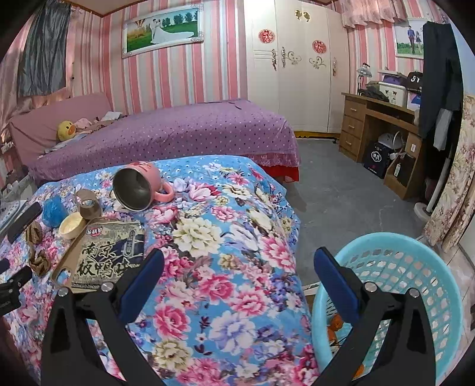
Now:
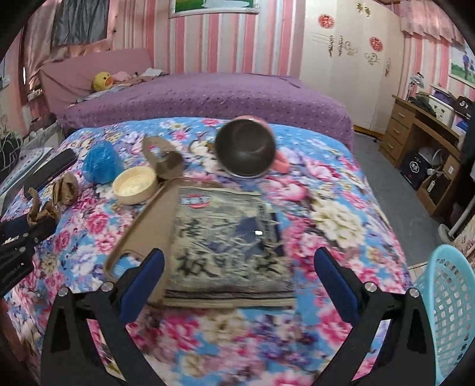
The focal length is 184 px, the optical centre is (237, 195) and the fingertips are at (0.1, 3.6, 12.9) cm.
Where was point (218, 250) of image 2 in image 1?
[99, 260]
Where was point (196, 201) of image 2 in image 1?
[94, 232]
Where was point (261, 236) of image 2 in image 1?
[125, 251]
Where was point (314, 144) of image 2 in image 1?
[207, 168]
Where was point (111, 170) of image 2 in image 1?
[59, 217]
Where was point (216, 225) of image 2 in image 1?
[103, 246]
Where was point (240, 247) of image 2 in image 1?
[112, 258]
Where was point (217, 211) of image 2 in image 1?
[105, 237]
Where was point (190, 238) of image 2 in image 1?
[87, 254]
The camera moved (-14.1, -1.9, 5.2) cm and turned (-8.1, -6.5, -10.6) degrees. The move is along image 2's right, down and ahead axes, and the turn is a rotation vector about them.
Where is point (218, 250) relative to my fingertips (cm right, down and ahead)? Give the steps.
Match in image 1: (99, 260)
Lens distortion: too large to triangulate
Depth ≈ 13.6 cm
Right of the camera ≈ -1.5 cm
Down from the camera ≈ 4.2 cm
From the fingertips = (right, down, depth) - fingertips = (-1.5, 4.2, 13.6) - (0.1, 3.6, 12.9) = (-1.6, 0.6, 0.7) cm
Would closing now pinch that exact spot? maybe
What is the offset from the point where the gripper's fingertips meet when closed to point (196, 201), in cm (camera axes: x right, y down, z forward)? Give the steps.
Match in image 1: (94, 232)
Lens distortion: too large to triangulate
Depth ≈ 16.4 cm
Right of the camera ≈ -3.8 cm
Down from the camera ≈ 0.6 cm
From the fingertips = (right, down, depth) - fingertips = (-3.8, 0.6, 16.4) - (0.1, 3.6, 12.9) = (-3.9, -3.0, 3.5) cm
Would closing now pinch that exact spot? no
